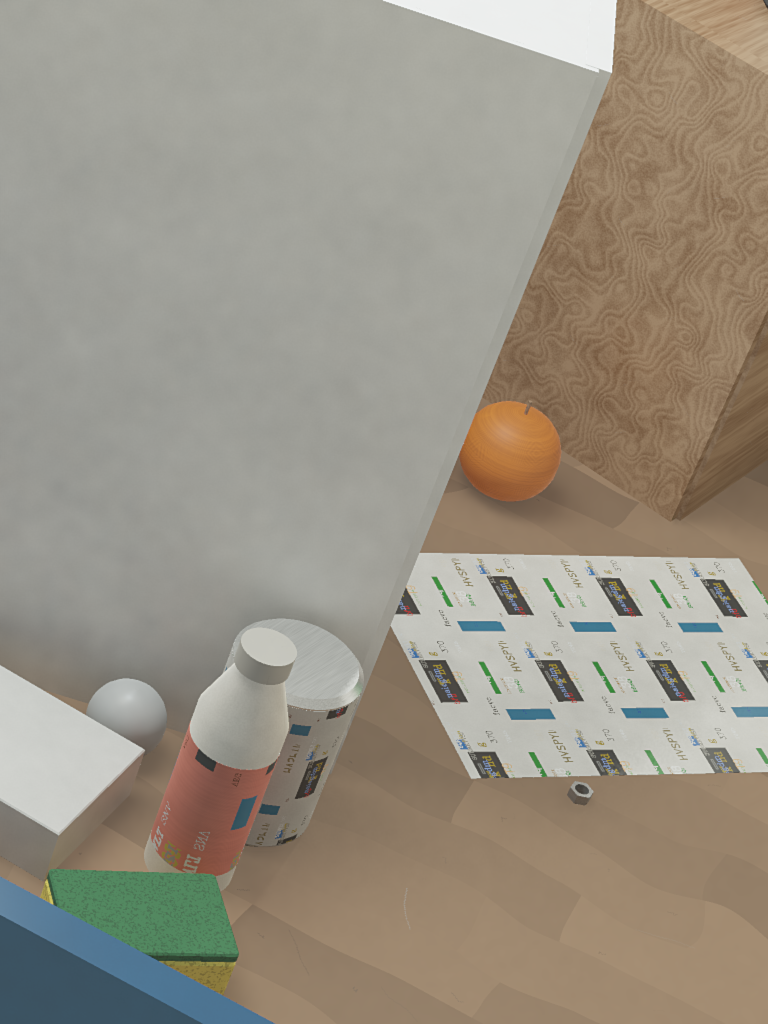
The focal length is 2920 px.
### Where along the depth axis is the nut at <580, 793>, counting from the camera (feet)?
5.7ft

### Tell me the distance between the ball at <130, 712> and the nut at <580, 793>. In feet, please.
1.0ft

### The point at <335, 633> is how far from the bottle at <225, 762> (feet)?
0.5ft

### Estimate the distance from the camera to the ball at <130, 712>. In feet, please.
5.3ft

### the depth at the point at <601, 14> (feet)?
4.8ft

### How far is the point at <8, 537> from where the picture was taken (feet)?
5.3ft

### If I'm looking through this camera, how far away is the bottle at <225, 762> (feet)?
5.0ft

### What is the distance between the camera and the point at <335, 633> (feet)?
5.3ft

